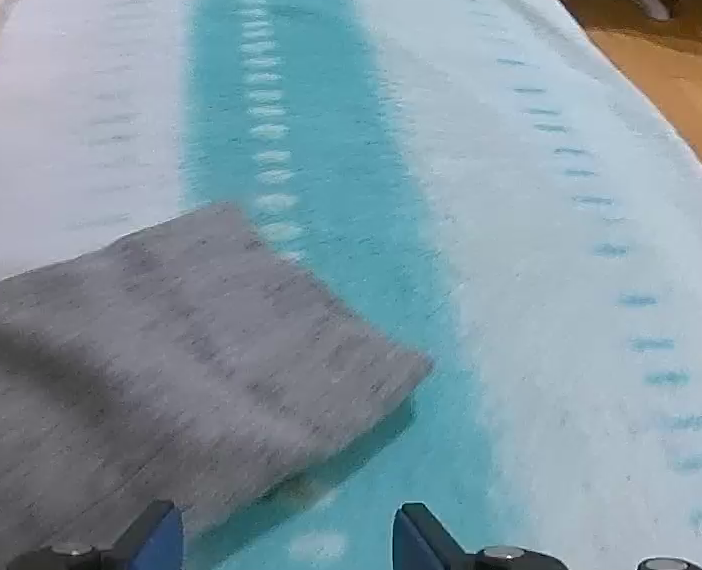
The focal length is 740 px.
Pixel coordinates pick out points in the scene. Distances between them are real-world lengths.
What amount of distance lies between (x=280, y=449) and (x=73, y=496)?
72 mm

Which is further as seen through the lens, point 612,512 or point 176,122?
point 176,122

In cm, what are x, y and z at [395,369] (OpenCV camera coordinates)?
(1.6, 3.0, 27.2)

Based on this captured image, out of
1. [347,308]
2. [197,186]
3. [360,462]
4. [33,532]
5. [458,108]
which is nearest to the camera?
[33,532]

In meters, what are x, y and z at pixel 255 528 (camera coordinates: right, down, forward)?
(-0.031, 0.081, 0.241)

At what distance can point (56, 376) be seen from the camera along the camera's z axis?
0.854 feet

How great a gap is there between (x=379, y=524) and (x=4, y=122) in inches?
11.91

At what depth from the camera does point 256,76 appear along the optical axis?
0.424 m

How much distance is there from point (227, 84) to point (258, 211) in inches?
4.37

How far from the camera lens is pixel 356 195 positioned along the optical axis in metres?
0.359

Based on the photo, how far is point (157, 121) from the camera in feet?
1.279

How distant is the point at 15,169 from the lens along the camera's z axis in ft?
1.175

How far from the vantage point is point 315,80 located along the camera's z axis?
426mm

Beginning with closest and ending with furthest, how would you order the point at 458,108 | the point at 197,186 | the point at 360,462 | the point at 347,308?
1. the point at 360,462
2. the point at 347,308
3. the point at 197,186
4. the point at 458,108

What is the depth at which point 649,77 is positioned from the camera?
118.7 cm

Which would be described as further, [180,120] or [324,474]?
[180,120]

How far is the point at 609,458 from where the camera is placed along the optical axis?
10.65 inches

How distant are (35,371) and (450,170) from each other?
0.223 m

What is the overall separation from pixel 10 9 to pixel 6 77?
10.0 centimetres

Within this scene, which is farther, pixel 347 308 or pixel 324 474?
pixel 347 308

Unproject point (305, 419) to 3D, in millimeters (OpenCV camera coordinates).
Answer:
(-15, 46, 256)

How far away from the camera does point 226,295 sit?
0.297 meters

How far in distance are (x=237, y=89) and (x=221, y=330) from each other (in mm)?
185
